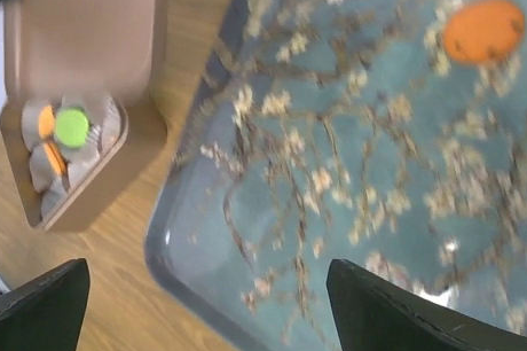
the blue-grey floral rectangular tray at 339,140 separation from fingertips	8 in
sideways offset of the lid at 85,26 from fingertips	3 in to the left
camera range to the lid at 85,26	12 in
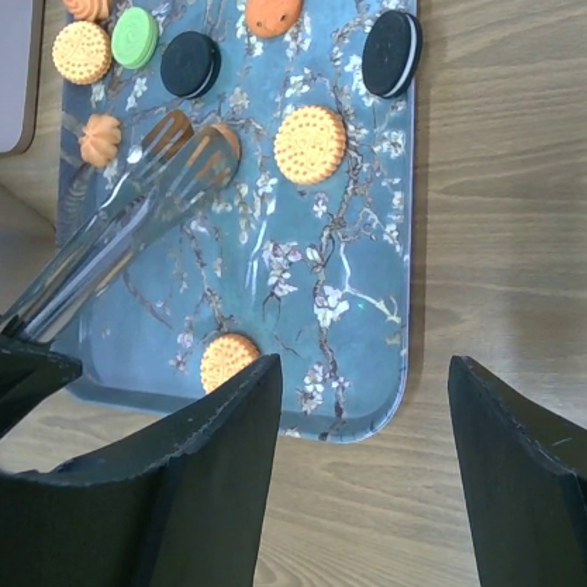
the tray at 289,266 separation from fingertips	8 in
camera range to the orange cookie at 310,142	13 in
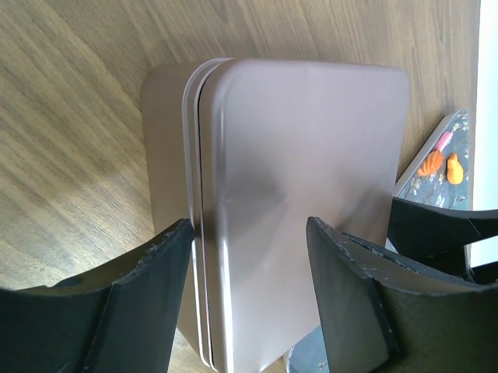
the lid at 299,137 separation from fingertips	2 in
